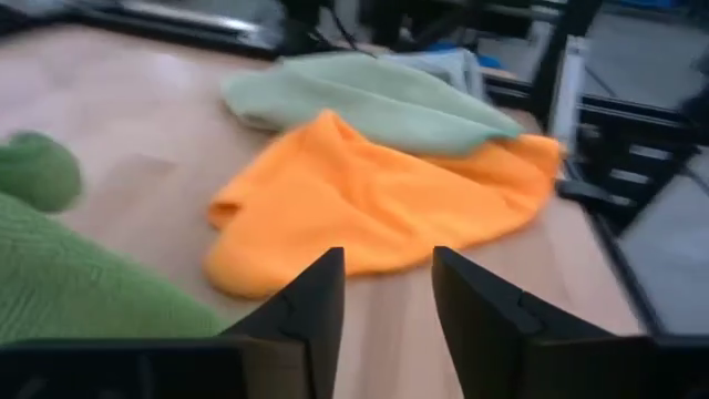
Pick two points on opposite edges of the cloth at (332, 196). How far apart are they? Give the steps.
Actual size ≈ 31.8 cm
Edge pixels: (209, 220), (560, 152)
Size in pixels = √((560 − 209)² + (220 − 152)²) = 358 px
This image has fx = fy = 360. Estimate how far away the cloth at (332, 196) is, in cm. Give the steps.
Distance = focal length × actual size ÷ size in pixels = 360 × 31.8 ÷ 358 = 32.0 cm
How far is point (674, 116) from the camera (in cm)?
51.2
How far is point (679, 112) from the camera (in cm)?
51.9
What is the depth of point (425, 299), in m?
0.236
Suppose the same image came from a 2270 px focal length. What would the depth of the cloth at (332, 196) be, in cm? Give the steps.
Distance = focal length × actual size ÷ size in pixels = 2270 × 31.8 ÷ 358 = 201.6 cm
